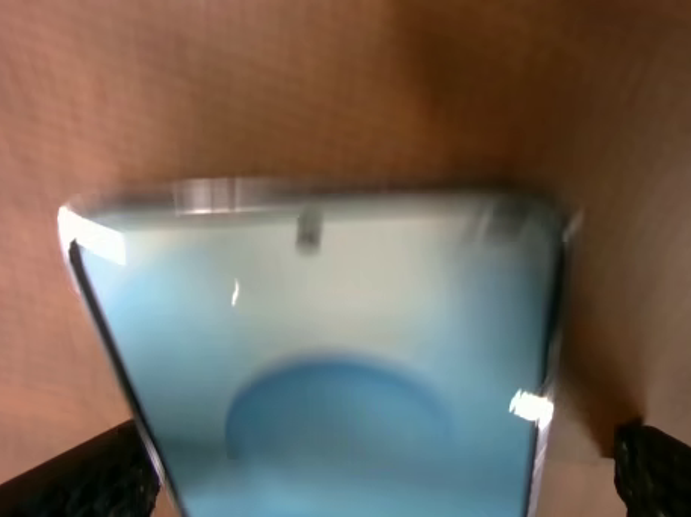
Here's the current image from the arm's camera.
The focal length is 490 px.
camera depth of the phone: 7 cm
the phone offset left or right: left: 1 cm
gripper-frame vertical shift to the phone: up: 3 cm
